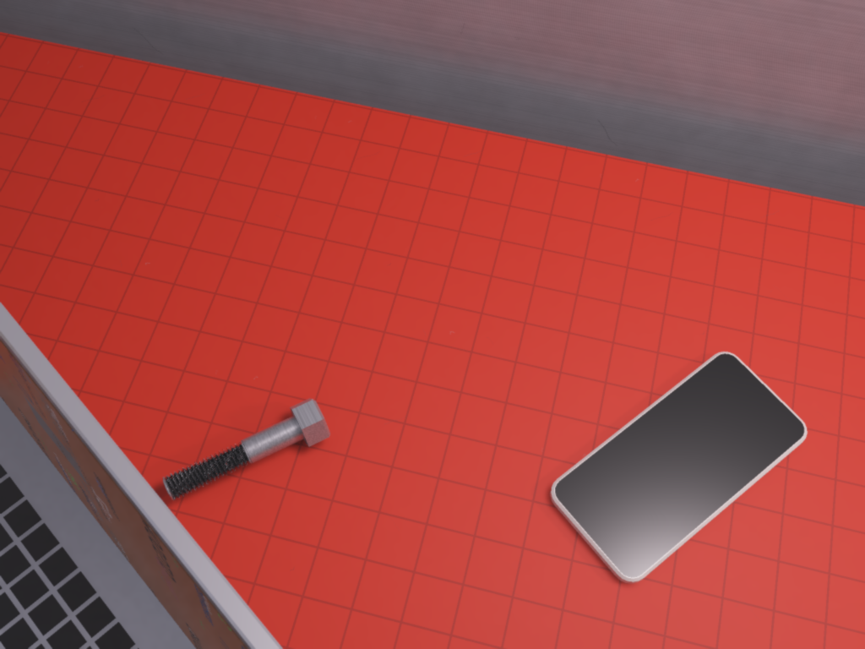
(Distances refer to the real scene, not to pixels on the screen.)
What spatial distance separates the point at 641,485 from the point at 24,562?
36.0cm

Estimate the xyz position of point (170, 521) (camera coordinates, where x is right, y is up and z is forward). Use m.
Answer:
(-0.095, -0.071, 0.356)

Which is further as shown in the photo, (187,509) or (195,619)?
(187,509)

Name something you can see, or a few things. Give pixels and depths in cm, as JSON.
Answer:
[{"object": "phone", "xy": [677, 466], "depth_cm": 59.4}]

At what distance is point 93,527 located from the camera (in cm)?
57.2

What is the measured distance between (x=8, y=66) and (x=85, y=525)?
1.239 feet

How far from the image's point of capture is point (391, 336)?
64.3 cm

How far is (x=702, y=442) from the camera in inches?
23.64

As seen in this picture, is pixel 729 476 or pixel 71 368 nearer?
pixel 729 476

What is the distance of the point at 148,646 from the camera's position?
0.54 m

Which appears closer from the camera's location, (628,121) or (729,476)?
(729,476)

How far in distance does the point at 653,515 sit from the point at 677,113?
12.07 inches

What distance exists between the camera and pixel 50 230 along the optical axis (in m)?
0.68

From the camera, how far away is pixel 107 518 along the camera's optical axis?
49.2 cm

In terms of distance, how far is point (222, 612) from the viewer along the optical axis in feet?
1.12

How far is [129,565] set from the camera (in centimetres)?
56.2

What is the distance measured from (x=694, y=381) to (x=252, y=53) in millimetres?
429

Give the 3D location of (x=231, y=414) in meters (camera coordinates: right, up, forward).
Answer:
(-0.126, -0.056, 0.617)
